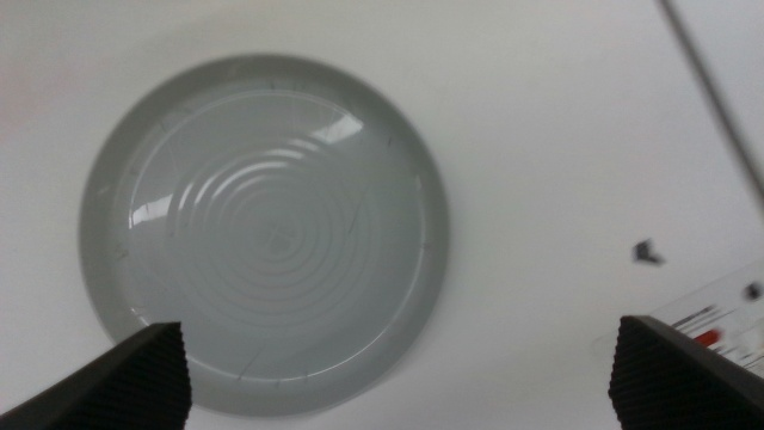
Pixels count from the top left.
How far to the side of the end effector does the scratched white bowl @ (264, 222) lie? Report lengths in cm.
6.7cm left
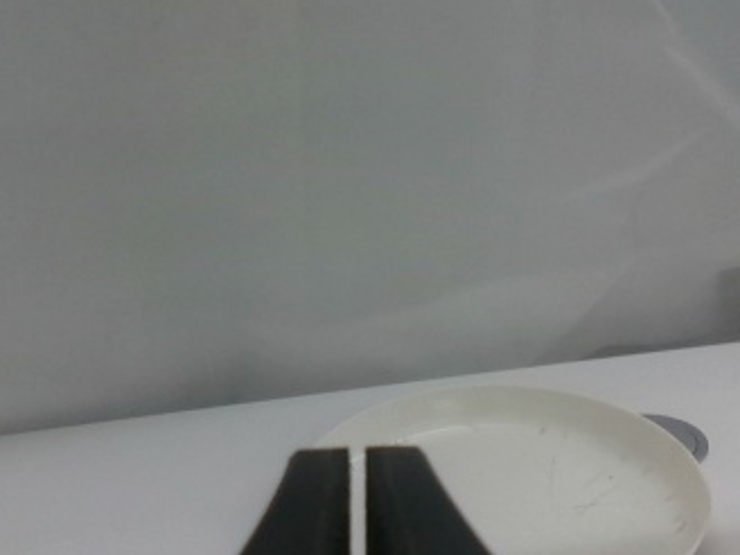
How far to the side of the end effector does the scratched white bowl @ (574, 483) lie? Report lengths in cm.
11.4cm right
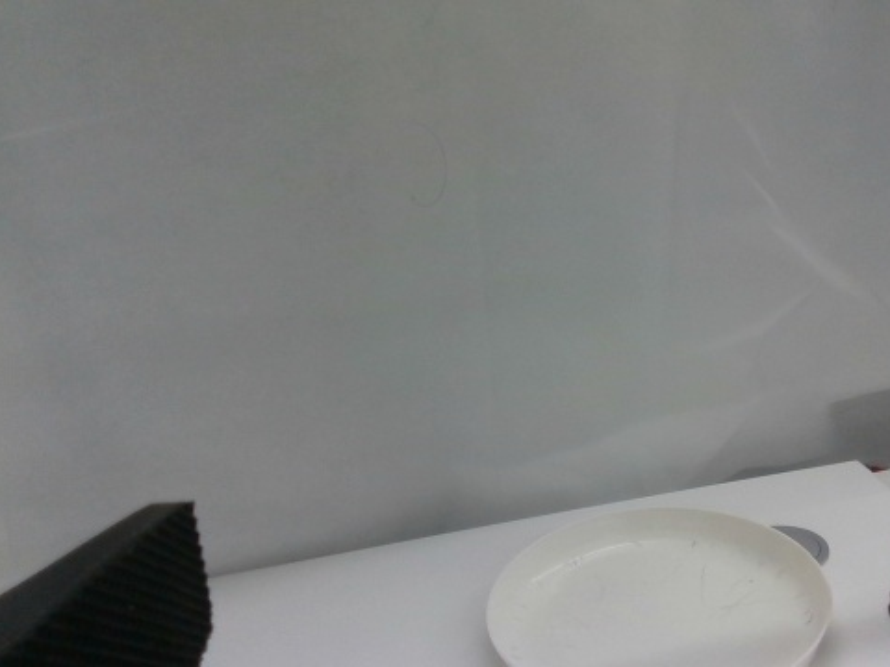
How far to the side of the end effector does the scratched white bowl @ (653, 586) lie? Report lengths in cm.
7.2cm right
